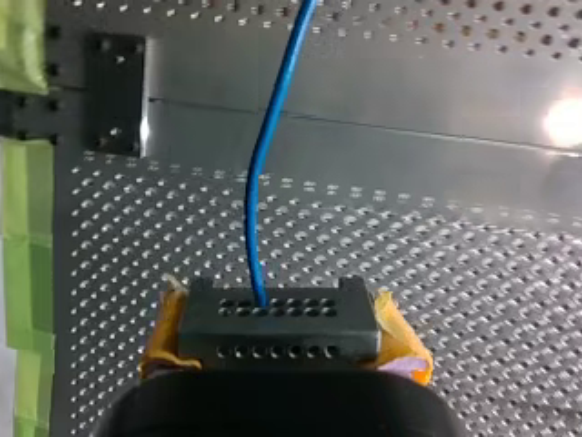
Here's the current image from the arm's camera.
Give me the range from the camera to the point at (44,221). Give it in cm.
50.7 cm.
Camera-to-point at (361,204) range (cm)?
47.1 cm.
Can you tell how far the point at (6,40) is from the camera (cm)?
46.2 cm.
